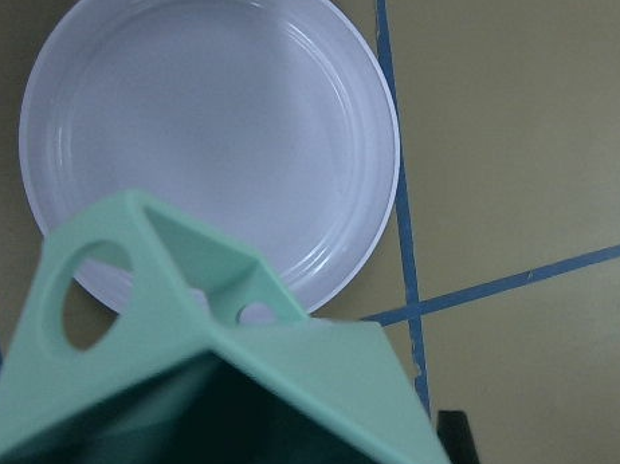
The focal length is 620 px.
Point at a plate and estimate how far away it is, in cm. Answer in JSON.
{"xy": [205, 83], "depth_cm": 33.6}
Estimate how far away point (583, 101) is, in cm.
44.5
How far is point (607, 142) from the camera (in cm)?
45.7
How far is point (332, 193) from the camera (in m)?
0.37
